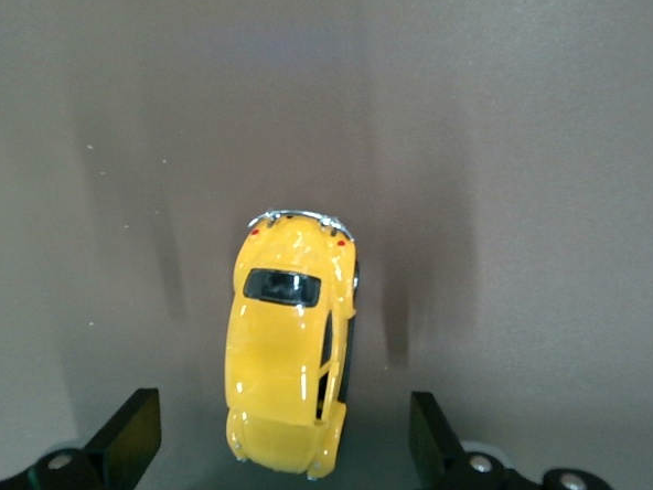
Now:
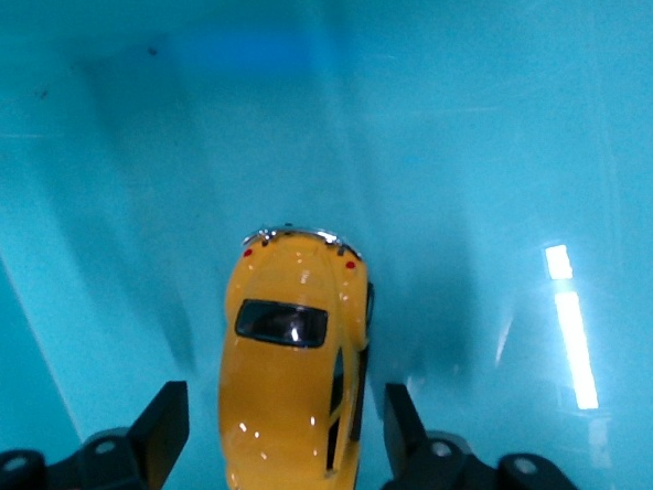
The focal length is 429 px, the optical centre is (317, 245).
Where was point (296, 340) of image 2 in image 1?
moved
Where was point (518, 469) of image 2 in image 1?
on the gripper
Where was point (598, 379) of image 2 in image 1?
out of view
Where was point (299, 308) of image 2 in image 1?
moved
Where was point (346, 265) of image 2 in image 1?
moved
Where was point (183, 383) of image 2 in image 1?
on the gripper
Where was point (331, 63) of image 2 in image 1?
out of view
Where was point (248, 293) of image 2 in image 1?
moved
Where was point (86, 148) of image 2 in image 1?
out of view
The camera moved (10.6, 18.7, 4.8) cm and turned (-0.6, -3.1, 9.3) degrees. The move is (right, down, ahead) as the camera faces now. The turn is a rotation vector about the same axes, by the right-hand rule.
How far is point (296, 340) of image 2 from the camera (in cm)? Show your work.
In image 1: it moved, so can't triangulate
Depth ≈ 12.0 cm
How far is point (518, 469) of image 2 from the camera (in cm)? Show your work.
In image 1: it moves with the camera, so can't triangulate
Depth ≈ 9.9 cm
